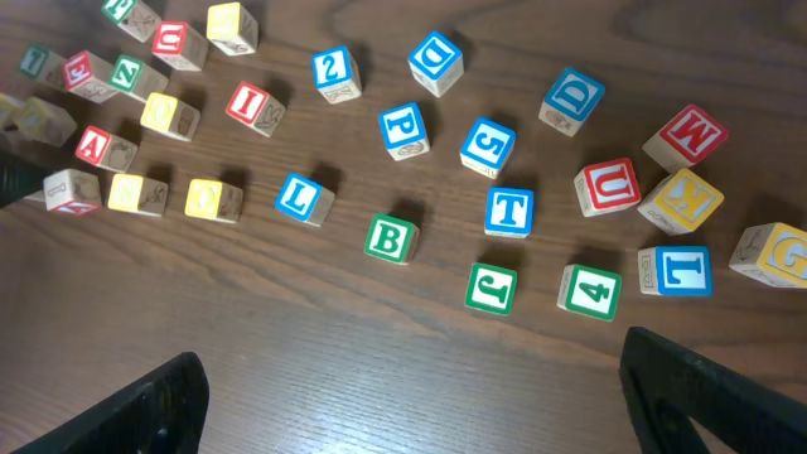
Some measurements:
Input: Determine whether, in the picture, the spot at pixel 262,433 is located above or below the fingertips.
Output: Below
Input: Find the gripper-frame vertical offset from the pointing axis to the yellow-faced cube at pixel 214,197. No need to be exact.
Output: Down 4 centimetres
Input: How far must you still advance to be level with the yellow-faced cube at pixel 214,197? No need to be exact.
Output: Approx. 23 centimetres
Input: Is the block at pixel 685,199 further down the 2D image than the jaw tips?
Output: No
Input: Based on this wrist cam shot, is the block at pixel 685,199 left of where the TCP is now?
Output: No
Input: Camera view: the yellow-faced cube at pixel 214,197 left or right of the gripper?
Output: Left
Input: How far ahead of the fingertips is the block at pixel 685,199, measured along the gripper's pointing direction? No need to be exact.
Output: Approx. 17 centimetres
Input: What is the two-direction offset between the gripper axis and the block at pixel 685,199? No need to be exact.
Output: Right 18 centimetres, down 2 centimetres
